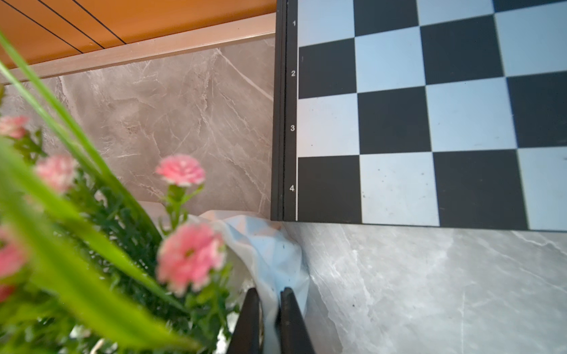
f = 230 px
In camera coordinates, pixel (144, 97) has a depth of 0.220 meters.
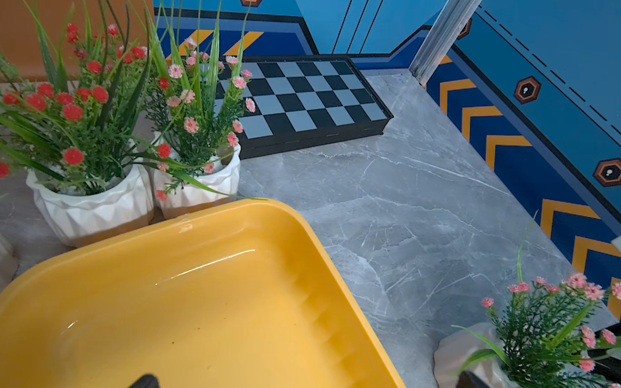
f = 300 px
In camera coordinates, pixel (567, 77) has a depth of 0.551 meters.
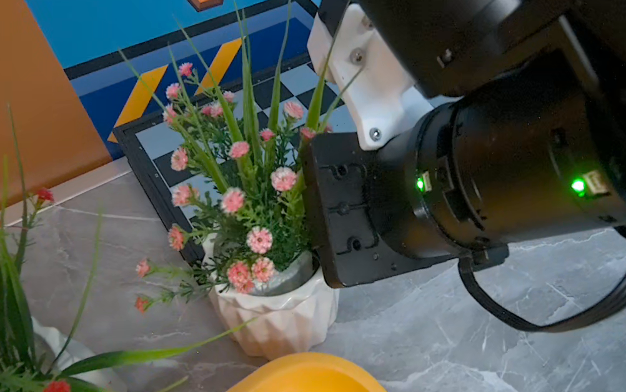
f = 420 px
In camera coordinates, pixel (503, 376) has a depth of 0.288 meters.
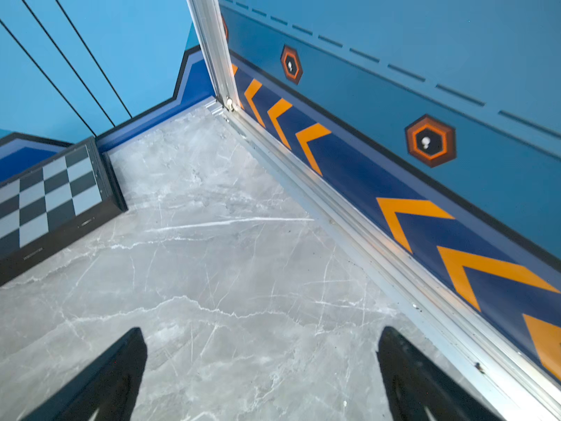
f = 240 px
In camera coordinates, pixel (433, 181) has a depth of 0.242 meters.
